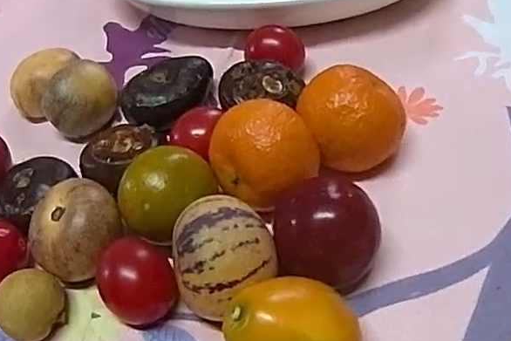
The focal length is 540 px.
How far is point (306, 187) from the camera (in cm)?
18.7
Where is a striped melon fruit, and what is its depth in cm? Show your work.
Location: (225, 250)
Endpoints: (178, 284), (260, 217)
Size in pixels = sqrt((260 - 178)^2 + (284 - 217)^2) = 106 px
Real size ≈ 3.5 cm
Distance from the camera = focal length * real size / size in pixels = 540 * 3.5 / 106 = 17.8 cm
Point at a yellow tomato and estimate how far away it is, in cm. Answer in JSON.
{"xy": [292, 333], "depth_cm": 15.0}
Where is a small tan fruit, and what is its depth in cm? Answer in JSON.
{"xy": [36, 70], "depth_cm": 26.2}
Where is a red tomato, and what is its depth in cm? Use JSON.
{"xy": [138, 286], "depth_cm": 17.9}
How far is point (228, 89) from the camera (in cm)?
24.6
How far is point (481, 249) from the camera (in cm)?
20.6
